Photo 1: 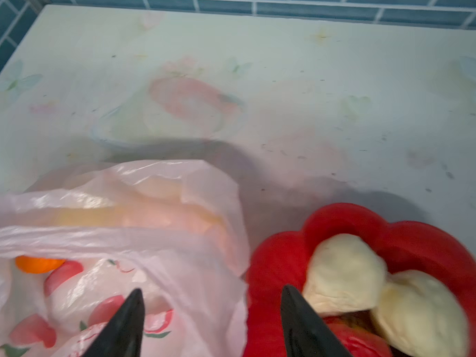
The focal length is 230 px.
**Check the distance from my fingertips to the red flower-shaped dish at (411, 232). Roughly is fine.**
248 mm.

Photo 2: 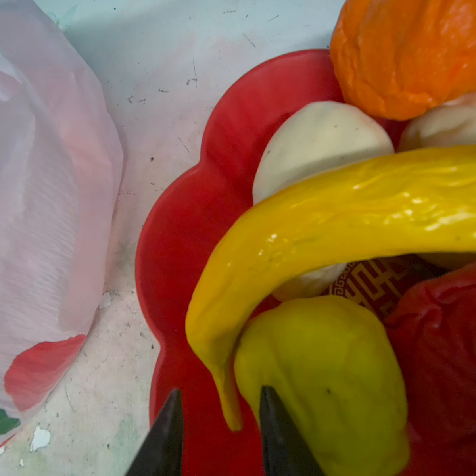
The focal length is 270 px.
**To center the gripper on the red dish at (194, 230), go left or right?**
Left.

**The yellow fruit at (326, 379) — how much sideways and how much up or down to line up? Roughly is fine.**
Right: 36 mm and up: 13 mm.

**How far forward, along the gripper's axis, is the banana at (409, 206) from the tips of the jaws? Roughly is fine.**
6 mm.

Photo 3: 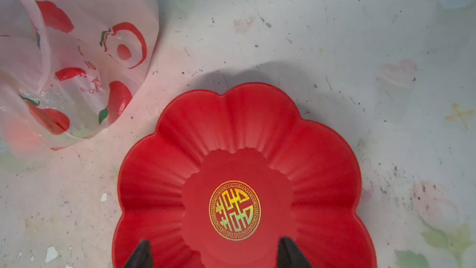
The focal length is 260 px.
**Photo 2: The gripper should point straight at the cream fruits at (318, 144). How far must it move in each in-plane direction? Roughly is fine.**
Right: 42 mm and up: 74 mm.

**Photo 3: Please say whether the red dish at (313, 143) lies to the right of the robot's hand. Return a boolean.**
True

